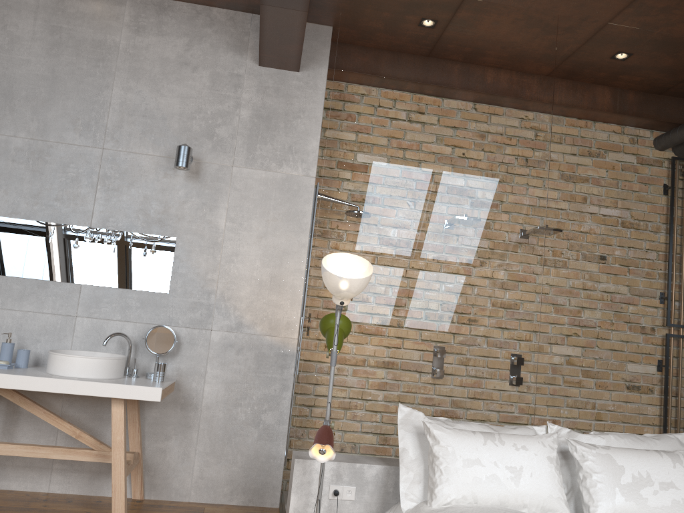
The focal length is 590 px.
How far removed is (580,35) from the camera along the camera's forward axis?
3857 mm

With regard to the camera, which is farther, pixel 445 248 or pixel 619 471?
pixel 445 248

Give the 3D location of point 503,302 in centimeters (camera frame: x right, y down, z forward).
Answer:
(98, 28, 358)

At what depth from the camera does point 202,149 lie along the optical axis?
4078 millimetres

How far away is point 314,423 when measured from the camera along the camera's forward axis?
3351 millimetres

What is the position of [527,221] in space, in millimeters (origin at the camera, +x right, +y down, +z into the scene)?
(1146, -217, 3663)

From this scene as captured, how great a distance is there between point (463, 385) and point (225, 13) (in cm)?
302

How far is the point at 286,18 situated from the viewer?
12.0ft

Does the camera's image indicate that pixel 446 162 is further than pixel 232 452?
No

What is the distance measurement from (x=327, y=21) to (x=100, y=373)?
281 cm

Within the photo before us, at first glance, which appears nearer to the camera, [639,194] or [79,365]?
[79,365]

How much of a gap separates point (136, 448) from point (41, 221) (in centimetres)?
160

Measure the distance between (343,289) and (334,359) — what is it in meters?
0.41

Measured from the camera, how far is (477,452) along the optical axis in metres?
2.88

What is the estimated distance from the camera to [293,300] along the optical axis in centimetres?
404

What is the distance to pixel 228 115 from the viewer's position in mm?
4128

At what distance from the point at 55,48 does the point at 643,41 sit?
3.94 metres

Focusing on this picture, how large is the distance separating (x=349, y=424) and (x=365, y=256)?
38.1 inches

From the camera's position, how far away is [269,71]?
4.20m

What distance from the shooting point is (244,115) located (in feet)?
13.6

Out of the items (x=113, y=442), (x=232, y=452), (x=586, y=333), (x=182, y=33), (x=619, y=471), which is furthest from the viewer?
(x=182, y=33)

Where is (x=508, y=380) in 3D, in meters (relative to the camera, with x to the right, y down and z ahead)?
(0.99, 0.74, 3.53)

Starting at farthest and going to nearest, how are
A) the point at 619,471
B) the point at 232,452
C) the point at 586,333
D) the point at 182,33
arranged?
the point at 182,33 → the point at 232,452 → the point at 586,333 → the point at 619,471
